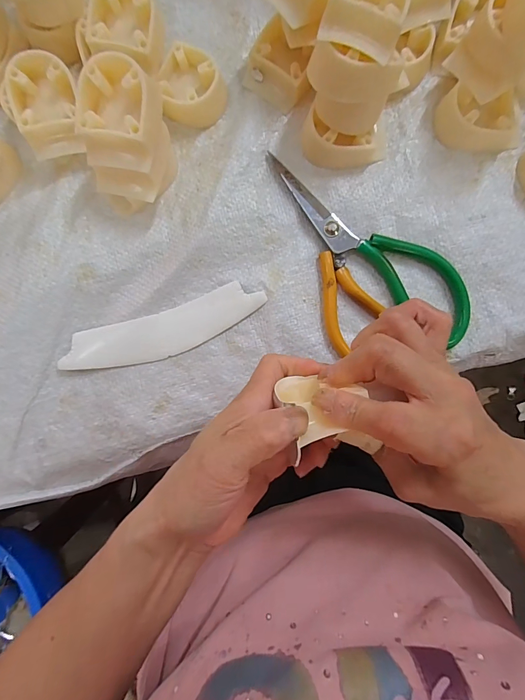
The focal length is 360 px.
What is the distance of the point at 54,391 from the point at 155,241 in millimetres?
138

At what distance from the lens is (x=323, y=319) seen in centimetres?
27.3

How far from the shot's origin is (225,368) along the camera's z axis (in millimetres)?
273

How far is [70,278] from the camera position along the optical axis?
270 mm

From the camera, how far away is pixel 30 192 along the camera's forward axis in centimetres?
28.2

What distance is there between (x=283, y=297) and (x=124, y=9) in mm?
235

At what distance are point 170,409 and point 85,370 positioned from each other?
71 millimetres

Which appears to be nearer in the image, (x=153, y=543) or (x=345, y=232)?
(x=153, y=543)

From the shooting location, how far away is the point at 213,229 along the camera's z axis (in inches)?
10.71

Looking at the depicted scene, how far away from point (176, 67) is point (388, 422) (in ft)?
0.98

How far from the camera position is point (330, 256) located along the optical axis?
0.27m

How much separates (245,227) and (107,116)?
0.12 m

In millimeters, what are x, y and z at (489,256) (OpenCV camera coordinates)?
(170, -70, 270)

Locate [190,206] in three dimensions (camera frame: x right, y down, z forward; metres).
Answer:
(-0.055, -0.110, 0.278)

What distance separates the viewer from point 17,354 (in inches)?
10.43

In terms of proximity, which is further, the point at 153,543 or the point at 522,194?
the point at 522,194

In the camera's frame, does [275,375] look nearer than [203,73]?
Yes

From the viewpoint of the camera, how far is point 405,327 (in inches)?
7.33

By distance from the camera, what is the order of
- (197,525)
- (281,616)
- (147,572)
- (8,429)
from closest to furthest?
(197,525)
(147,572)
(281,616)
(8,429)

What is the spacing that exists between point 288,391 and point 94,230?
19.5cm

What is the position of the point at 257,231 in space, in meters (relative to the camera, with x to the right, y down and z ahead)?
(-0.004, -0.090, 0.276)

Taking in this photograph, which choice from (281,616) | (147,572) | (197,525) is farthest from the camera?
(281,616)

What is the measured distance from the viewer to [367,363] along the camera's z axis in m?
0.18
